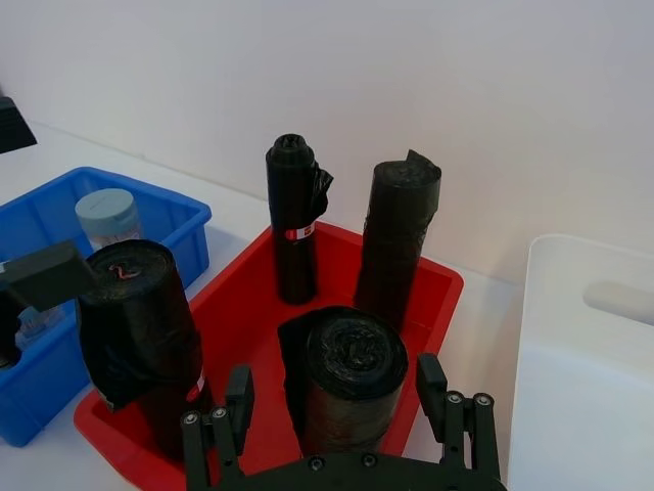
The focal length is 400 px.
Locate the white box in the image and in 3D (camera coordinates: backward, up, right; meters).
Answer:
(572, 389), at (-0.331, -0.119, 0.206)

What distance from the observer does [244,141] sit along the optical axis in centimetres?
49.0

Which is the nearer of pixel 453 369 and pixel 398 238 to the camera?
pixel 398 238

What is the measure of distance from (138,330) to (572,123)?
347 mm

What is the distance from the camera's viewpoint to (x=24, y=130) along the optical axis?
158mm

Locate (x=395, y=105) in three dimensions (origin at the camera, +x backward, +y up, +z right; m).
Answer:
(-0.381, 0.133, 0.068)

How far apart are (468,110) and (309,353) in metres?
0.286

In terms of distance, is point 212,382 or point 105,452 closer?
point 105,452

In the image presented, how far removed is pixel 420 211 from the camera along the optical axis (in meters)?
0.274

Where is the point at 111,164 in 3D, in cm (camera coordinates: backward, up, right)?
(-58.5, 12.0, -31.1)

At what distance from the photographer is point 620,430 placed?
0.309m

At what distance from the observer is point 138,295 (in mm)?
180

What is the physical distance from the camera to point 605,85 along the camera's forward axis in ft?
0.980

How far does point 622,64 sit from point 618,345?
223 millimetres

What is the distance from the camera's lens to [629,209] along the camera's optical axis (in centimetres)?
34.0

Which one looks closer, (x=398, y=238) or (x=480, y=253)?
(x=398, y=238)

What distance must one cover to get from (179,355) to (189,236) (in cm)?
18.6

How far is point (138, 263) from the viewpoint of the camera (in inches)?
7.69
